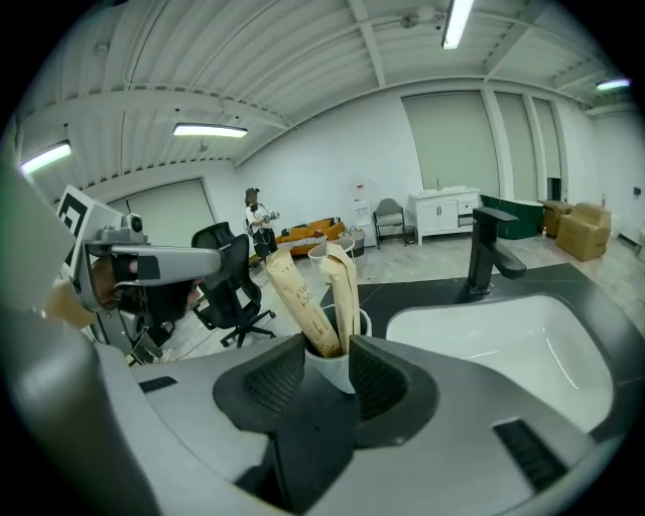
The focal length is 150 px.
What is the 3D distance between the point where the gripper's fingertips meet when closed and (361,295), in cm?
36.4

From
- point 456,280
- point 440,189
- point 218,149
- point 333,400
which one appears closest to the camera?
point 333,400

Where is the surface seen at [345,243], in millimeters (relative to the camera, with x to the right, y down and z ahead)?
(302, -243, 2202)

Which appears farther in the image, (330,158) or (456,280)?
(330,158)

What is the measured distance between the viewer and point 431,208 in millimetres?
2076

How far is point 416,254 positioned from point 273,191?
3.51m

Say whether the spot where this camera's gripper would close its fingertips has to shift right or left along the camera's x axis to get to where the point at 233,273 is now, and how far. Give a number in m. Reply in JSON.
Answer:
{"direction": "left", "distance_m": 0.713}

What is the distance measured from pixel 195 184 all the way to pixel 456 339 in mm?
4802

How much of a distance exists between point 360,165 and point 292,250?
2.35 m

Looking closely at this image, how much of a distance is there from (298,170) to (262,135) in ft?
4.15

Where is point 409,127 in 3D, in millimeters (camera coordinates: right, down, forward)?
(1522, -2373, 2000)

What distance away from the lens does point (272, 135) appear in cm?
275.9

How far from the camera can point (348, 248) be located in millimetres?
1893

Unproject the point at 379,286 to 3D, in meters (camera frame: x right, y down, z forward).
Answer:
(0.169, 0.082, 0.451)

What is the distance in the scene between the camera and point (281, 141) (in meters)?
2.93

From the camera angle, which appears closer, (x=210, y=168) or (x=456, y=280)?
(x=456, y=280)

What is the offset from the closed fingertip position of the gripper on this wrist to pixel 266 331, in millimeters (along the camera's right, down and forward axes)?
(-610, 704, 1377)

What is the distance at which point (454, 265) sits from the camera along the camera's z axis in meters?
1.63

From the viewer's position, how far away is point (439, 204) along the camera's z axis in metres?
2.00

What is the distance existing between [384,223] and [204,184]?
429.5cm

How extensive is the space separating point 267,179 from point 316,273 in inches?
109.34

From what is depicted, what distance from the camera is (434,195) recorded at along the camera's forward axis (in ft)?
6.44

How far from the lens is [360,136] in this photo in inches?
94.17

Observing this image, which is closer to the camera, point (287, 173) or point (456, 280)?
point (456, 280)

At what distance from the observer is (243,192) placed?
3849mm

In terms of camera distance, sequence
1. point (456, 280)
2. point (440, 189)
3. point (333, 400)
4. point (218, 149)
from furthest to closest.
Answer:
point (218, 149), point (440, 189), point (456, 280), point (333, 400)

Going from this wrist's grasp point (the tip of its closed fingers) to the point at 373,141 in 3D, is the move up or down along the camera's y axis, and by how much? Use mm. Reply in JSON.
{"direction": "up", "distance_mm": 2269}
